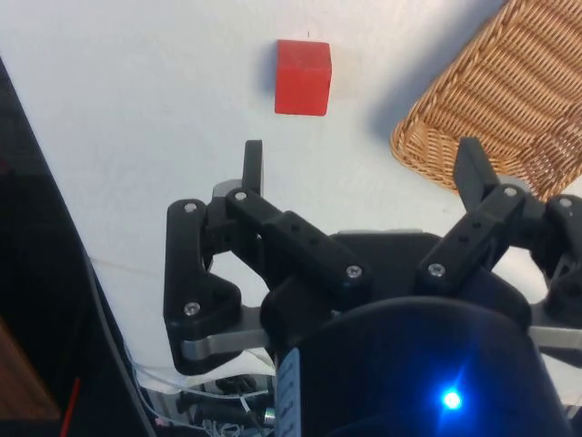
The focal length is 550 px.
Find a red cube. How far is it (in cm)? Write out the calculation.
Pixel: (302, 76)
Opposite edges: (302, 115), (304, 42)
Apparent size = √((304 - 302)² + (115 - 42)²) = 73 px
True size ≈ 6.6 cm
Depth = focal length × true size / apparent size = 550 × 6.6 / 73 = 49.7 cm
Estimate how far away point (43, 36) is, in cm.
51.8
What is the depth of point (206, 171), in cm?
63.5
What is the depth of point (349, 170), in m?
0.634
